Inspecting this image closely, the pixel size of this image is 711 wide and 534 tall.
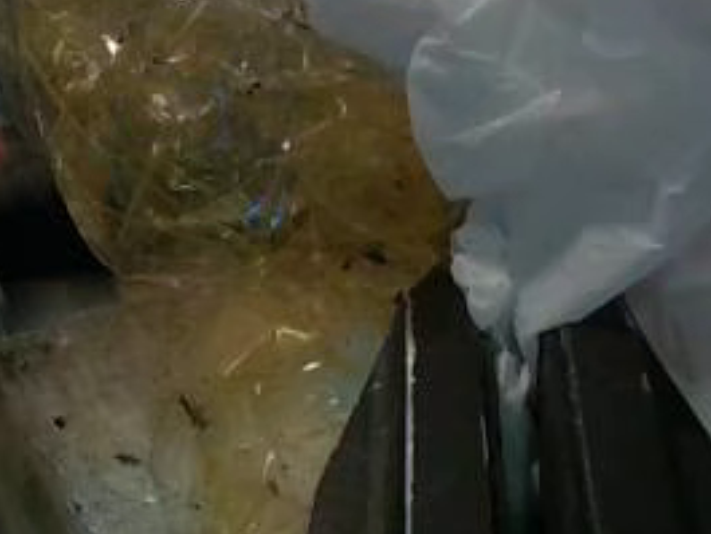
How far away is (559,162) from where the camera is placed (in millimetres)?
86

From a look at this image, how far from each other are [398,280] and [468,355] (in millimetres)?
32

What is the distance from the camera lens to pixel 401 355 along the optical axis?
8.4 centimetres

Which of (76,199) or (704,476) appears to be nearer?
(704,476)

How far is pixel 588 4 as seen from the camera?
8.6 cm

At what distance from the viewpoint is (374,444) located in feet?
0.26

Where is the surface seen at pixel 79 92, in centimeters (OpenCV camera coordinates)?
(-2.9, -1.8, 11.6)

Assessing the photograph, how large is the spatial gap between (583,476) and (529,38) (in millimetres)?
34

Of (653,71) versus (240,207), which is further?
(240,207)

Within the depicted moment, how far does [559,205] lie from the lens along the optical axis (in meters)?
0.09

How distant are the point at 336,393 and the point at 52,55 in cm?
4.7

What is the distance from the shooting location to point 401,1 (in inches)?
3.59

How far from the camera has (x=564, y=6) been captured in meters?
0.09

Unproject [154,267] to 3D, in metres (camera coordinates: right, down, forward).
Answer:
(-0.021, 0.000, 0.117)

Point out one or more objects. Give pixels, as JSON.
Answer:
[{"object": "yellowish clear wrapper", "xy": [197, 108]}]

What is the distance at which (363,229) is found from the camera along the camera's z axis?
11.2 centimetres

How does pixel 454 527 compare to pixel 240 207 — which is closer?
pixel 454 527

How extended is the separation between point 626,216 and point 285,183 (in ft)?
0.13
